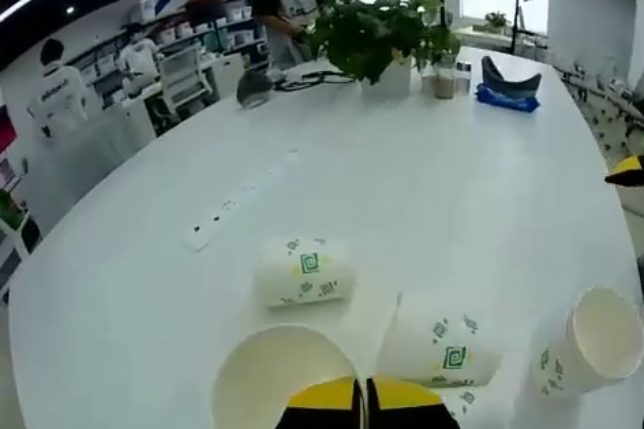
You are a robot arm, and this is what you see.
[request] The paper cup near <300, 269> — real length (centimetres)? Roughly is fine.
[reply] I make the paper cup near <300, 269> about 8 cm.
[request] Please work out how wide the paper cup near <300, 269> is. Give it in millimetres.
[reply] Approximately 58 mm.
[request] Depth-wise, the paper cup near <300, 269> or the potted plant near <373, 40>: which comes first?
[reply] Closer: the paper cup
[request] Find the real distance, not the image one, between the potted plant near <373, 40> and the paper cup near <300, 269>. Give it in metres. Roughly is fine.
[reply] About 0.57 m apart.
